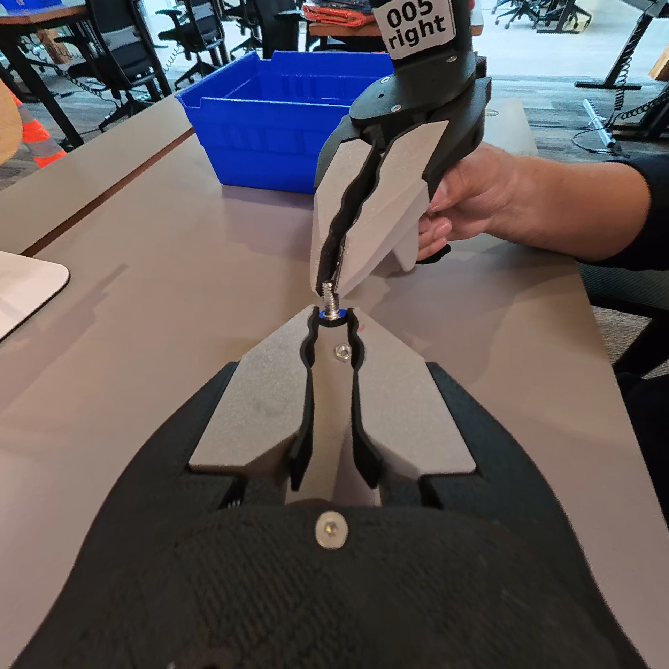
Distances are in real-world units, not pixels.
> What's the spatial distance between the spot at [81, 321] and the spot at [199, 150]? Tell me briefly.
Just about 14.3 inches.
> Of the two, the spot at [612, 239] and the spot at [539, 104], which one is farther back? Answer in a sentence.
The spot at [539, 104] is more distant.
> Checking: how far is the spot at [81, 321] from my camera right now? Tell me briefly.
10.3 inches.
